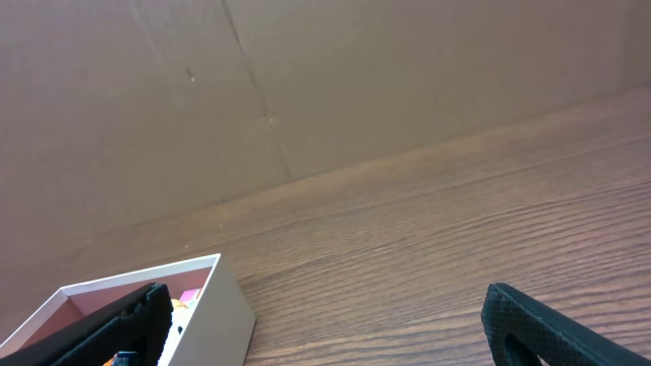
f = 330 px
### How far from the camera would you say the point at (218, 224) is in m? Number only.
0.576

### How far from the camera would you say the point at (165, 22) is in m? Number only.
0.521

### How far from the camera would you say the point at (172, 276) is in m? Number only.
0.326

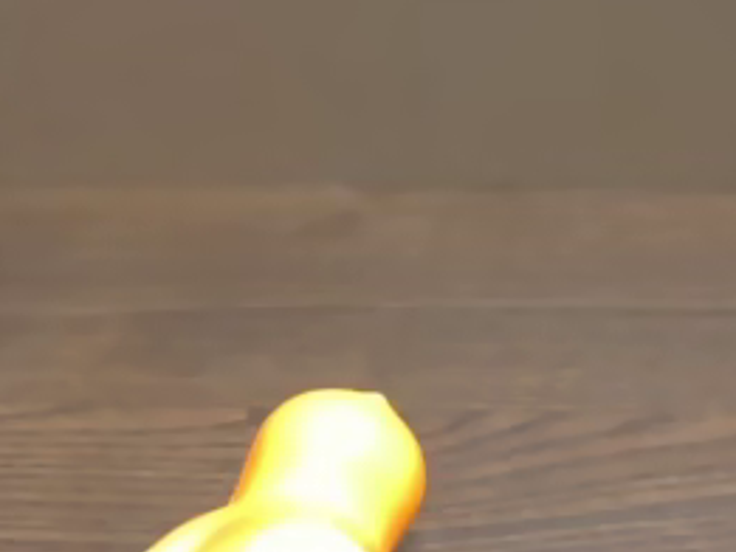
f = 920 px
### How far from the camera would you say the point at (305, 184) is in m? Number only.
0.617

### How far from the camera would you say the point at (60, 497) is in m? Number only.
0.355

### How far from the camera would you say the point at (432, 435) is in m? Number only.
0.382

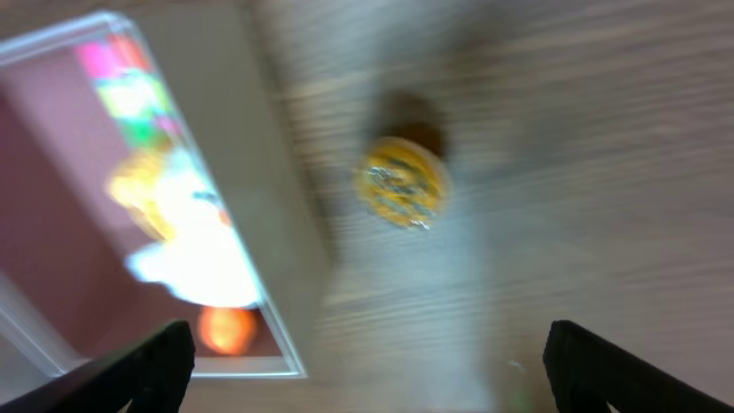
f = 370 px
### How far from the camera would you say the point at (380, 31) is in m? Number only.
0.196

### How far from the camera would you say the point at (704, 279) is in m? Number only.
0.236

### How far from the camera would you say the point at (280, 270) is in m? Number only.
0.205

